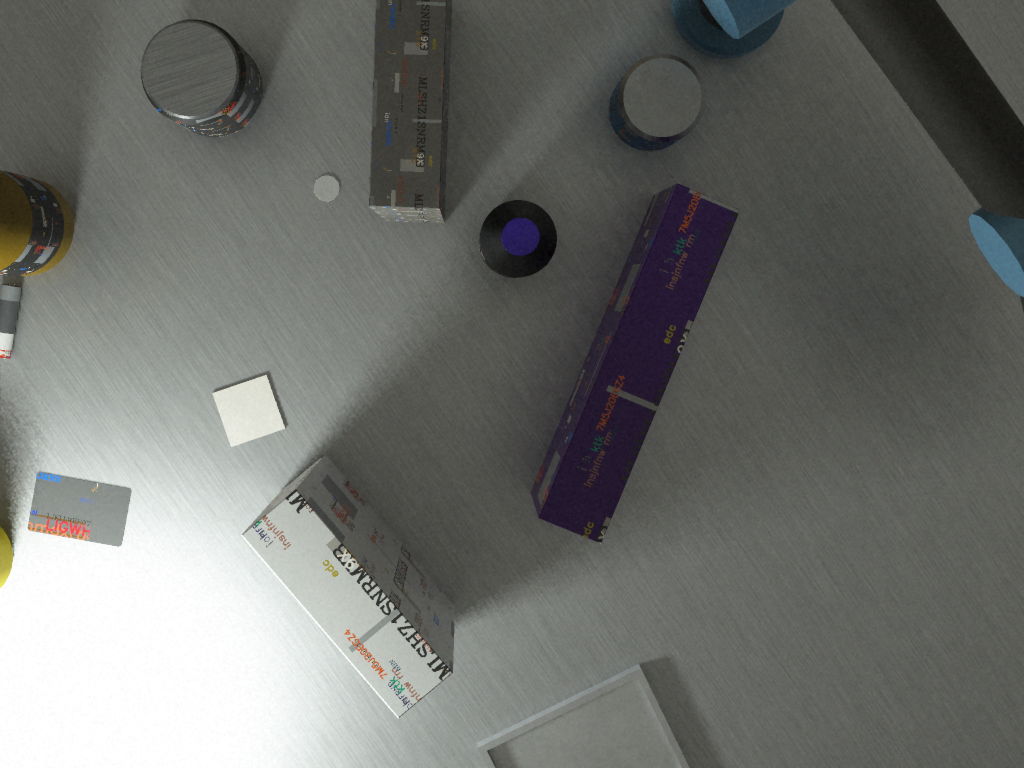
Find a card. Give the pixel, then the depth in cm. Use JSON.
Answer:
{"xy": [79, 509], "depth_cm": 163.1}

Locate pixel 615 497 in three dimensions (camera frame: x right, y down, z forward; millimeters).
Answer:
(84, 92, 1458)

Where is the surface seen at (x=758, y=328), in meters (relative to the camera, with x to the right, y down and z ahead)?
(0.224, -0.050, 1.639)

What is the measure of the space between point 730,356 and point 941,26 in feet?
1.516

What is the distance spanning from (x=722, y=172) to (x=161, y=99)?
0.503 m

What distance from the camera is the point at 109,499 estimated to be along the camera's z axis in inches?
64.24

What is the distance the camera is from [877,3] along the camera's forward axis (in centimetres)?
122.8

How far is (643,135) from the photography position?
1519 mm

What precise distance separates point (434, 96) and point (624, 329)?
0.842 feet

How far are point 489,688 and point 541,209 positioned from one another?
45.4 centimetres

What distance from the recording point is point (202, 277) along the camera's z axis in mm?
1624

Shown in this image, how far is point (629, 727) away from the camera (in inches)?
65.08

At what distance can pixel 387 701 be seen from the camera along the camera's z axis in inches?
53.69

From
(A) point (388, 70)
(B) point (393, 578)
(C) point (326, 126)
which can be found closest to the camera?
(A) point (388, 70)

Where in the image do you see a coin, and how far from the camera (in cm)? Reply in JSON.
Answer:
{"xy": [326, 188], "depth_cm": 162.0}

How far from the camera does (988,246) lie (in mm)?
1352

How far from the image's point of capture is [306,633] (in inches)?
64.71

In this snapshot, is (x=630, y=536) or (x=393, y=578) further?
(x=630, y=536)

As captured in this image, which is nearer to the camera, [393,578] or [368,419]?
[393,578]
